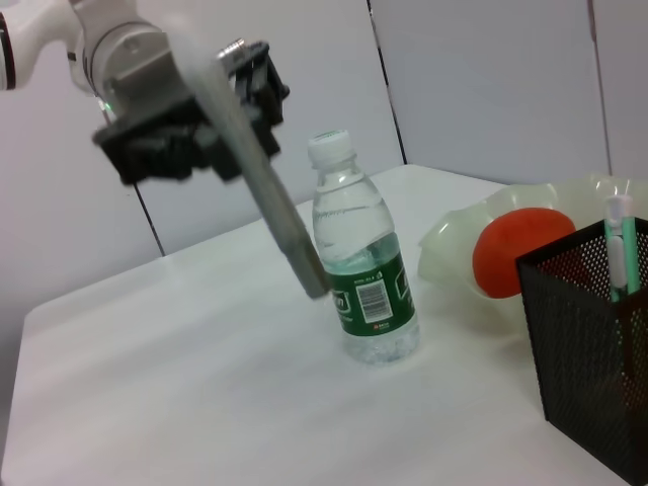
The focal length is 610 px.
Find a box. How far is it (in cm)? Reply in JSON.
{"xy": [587, 355], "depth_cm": 30.1}
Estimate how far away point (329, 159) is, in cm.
42.1
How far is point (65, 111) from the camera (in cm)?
80.8
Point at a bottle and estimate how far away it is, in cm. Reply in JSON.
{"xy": [363, 274], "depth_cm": 43.6}
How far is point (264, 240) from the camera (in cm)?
82.7
